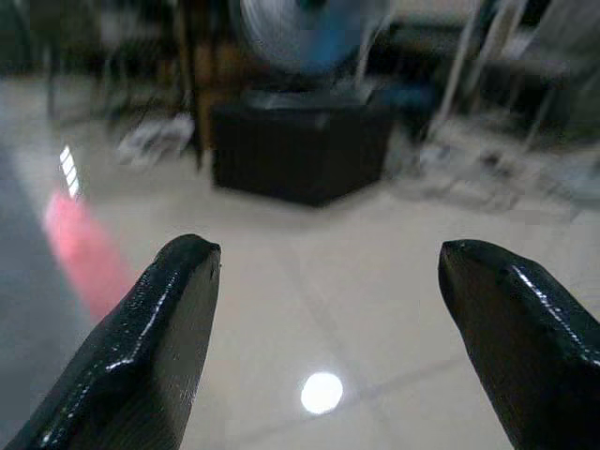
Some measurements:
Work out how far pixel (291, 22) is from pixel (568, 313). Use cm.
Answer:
roughly 115.4 centimetres
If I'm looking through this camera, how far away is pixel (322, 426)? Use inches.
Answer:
Looks like 26.7 inches.
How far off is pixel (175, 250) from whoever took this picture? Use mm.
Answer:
It's roughly 86 millimetres from the lens.
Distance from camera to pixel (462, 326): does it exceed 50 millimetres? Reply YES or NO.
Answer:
YES.
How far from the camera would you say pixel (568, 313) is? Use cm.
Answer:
Somewhere near 6.4 centimetres.
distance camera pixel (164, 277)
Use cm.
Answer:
The camera is 7.3 centimetres from pixel (164, 277).
